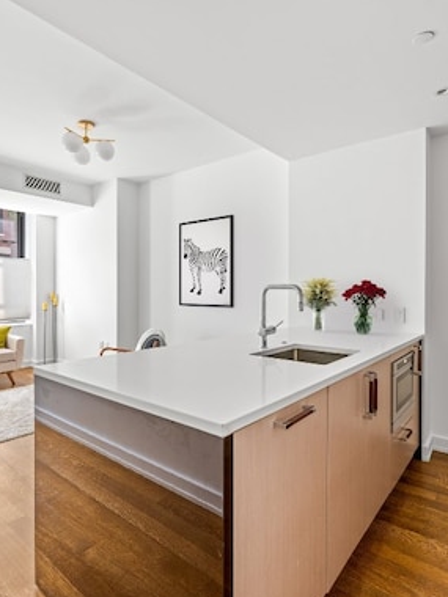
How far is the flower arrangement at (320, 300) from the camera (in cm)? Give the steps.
Edge pixels: (315, 278), (321, 329)
Actual size ~ 40.0 cm
Apparent size = sqrt((321 - 315)**2 + (329 - 278)**2) = 51 px
Focal length ~ 400 px
Distance from the camera = focal length * actual size / apparent size = 400 * 40.0 / 51 = 313.7 cm
